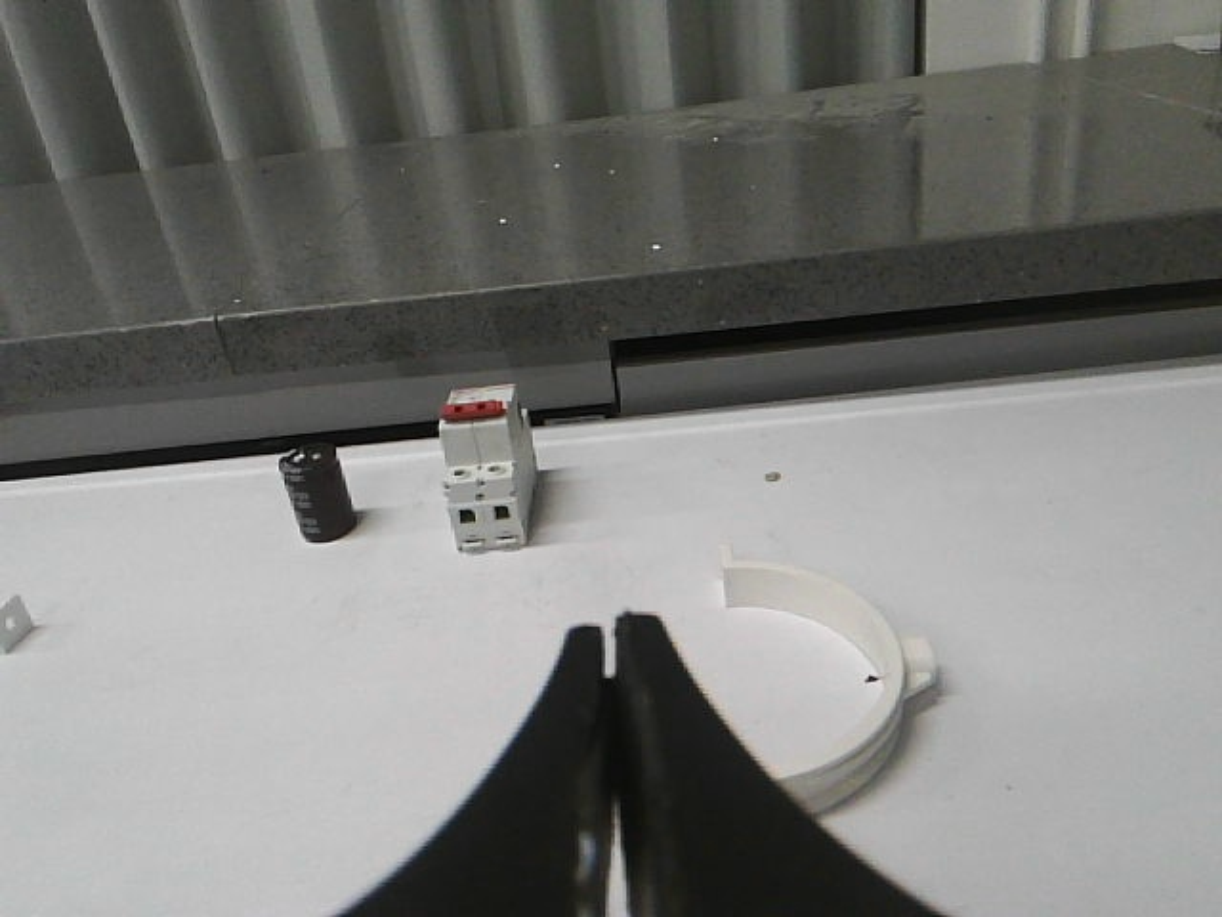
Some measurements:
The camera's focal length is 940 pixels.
How long is the small black cylinder in reality? Tell me briefly.
Answer:
close to 0.053 metres
